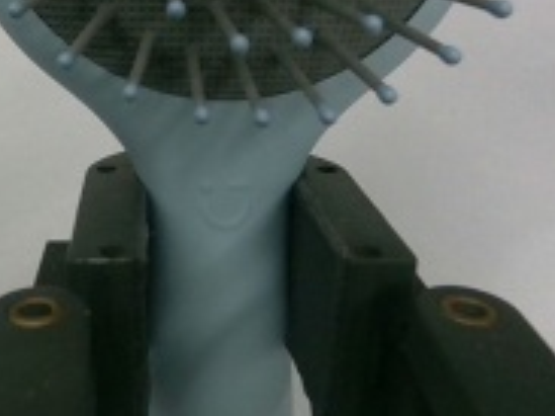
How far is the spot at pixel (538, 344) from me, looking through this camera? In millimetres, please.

72

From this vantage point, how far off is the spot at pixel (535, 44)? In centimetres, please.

23.1

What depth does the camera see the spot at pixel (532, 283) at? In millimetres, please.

199

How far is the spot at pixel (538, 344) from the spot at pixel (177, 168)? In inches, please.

1.8

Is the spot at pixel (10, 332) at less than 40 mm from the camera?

no

